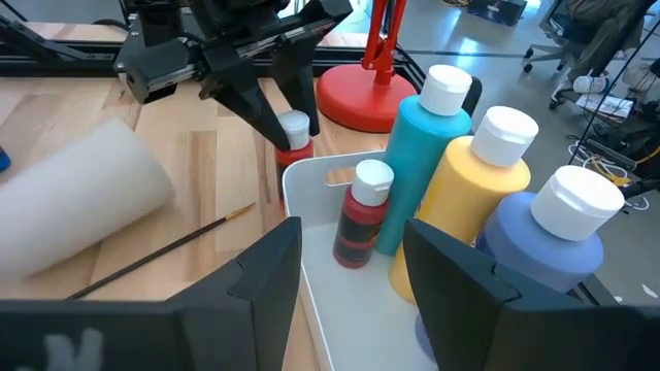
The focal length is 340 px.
Query: To bring the teal paint bottle at pixel [431, 122] horizontally closer to the white cap at pixel [579, 200], is moving it leftward in the image the wrong way?
Result: yes
Query: If each half of the frame held a separate inventory, which half's inventory, left or right, would contain the teal paint bottle at pixel [431, 122]?
Result: right
Query: Suppose you tipped the photo onto its side so its top edge faced right. Which of the white cap at pixel [579, 200] or the teal paint bottle at pixel [431, 122] would sit nearer the left edge?
Result: the white cap
Query: A scan reads the image's pixels row by row starting from the bottom. Which does it reach first, the teal paint bottle at pixel [431, 122] or the white cap at pixel [579, 200]?
Result: the white cap
Query: If the gripper is at the image centre, which way, right or left, must it move in the image to reach the white cap at pixel [579, 200]?
Result: right
